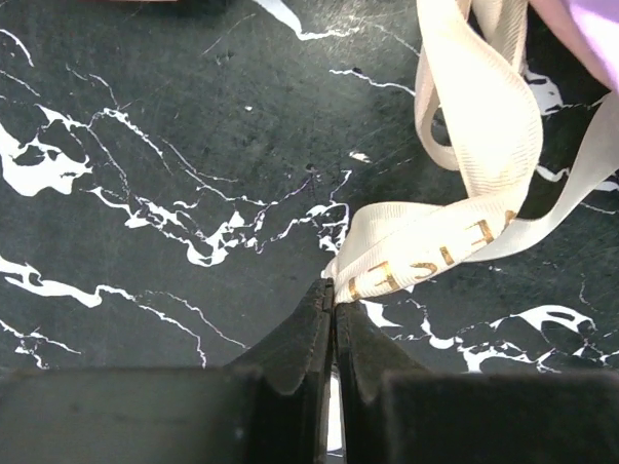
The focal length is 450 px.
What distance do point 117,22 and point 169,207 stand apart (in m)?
0.069

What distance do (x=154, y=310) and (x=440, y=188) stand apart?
13.4cm

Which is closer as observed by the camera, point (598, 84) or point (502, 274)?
point (598, 84)

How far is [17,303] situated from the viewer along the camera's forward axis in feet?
0.699

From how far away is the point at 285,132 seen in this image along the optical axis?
165 millimetres

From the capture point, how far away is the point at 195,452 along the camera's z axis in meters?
0.030

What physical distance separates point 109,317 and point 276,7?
15.0cm

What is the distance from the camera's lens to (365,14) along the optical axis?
0.148 m

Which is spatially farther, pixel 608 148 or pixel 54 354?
pixel 54 354

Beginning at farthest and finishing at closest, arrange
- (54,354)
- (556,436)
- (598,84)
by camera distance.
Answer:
(54,354), (598,84), (556,436)

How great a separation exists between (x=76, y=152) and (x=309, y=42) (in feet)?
0.337

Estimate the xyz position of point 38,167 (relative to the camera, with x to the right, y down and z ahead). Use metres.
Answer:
(-0.110, -0.026, 0.188)

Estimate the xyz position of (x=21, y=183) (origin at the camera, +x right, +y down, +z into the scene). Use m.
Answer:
(-0.119, -0.020, 0.192)

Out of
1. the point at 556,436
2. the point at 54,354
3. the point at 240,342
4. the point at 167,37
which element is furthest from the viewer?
the point at 54,354

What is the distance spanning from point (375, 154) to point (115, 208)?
4.28 inches

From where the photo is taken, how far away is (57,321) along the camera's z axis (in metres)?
0.213

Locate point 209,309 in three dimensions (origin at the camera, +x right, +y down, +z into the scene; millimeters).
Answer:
(-43, 34, 196)

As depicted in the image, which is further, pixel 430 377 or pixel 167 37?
pixel 167 37

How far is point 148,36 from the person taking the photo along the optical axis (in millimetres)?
163

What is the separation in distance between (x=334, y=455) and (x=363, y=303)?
84mm

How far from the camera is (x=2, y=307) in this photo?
215 mm

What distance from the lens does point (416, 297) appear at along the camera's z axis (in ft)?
0.583

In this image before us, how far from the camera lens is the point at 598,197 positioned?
0.153 m
